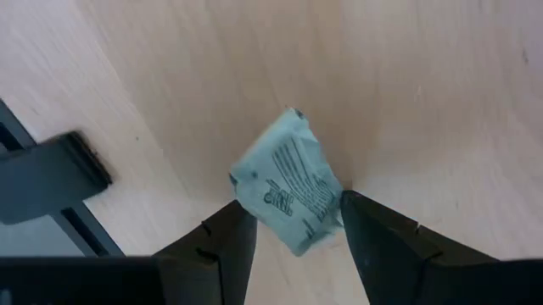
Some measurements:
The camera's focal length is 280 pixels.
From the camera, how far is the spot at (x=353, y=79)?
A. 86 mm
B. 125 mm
A. 86 mm

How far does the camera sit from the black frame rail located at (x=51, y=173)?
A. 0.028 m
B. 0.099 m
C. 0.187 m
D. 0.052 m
B. 0.099 m

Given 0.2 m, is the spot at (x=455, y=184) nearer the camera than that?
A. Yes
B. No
A. Yes

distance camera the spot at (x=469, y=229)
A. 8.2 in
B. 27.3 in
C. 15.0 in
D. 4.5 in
D. 4.5 in

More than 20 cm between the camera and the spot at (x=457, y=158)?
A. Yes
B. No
B. No

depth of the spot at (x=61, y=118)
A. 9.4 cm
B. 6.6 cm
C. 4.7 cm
A. 9.4 cm

